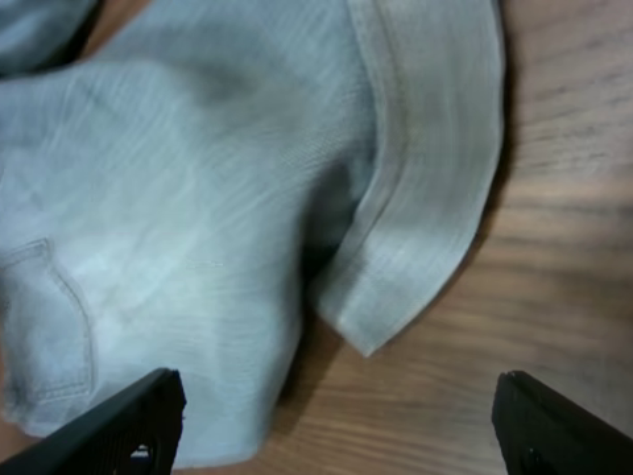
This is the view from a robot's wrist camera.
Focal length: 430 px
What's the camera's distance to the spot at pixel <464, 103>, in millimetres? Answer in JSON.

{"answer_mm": 116}

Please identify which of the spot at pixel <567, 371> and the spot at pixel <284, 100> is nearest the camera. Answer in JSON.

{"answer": "spot at pixel <567, 371>"}

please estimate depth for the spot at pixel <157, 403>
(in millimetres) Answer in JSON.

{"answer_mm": 84}

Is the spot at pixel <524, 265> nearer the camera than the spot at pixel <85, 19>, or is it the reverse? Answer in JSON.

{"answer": "spot at pixel <524, 265>"}

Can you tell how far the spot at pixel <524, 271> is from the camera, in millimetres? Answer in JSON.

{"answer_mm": 112}

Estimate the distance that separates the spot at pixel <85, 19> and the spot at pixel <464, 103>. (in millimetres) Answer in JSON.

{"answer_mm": 235}

